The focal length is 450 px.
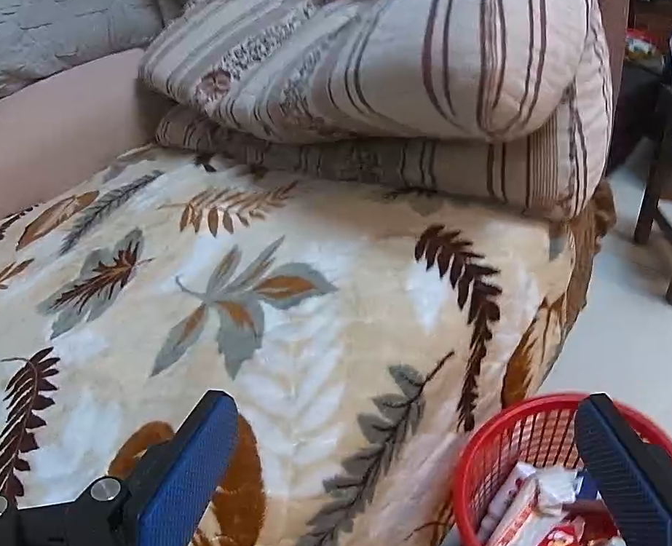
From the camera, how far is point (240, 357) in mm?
305

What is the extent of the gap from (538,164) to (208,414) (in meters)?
0.398

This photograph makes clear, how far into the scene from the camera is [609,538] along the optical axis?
29.0 centimetres

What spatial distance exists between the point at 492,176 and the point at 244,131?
0.355m

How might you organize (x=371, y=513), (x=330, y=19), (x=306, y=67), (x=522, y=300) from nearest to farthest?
(x=371, y=513)
(x=522, y=300)
(x=306, y=67)
(x=330, y=19)

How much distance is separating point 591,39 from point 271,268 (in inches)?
16.28

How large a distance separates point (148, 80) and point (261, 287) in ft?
1.865

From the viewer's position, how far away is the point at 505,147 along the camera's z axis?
0.414 meters

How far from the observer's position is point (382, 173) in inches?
20.32

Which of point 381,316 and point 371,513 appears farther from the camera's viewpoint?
point 381,316

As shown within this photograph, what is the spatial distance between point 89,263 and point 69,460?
0.273 m

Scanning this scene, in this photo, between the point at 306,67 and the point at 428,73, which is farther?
the point at 306,67

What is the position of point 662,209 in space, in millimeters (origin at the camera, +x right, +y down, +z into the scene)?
(993, -201, 1095)

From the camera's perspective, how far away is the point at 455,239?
404mm

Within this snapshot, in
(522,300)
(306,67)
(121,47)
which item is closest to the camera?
(522,300)

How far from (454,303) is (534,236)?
14.1 cm

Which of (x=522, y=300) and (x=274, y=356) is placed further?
(x=522, y=300)

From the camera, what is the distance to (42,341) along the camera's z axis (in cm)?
34.5

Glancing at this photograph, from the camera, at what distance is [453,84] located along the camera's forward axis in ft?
1.001

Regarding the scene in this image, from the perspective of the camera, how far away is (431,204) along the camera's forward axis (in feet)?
1.509

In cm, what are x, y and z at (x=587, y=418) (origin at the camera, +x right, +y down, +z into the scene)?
(6.1, 3.7, 9.4)

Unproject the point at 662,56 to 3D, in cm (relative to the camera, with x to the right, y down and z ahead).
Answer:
(159.3, -111.9, 160.8)

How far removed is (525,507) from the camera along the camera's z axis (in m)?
0.335
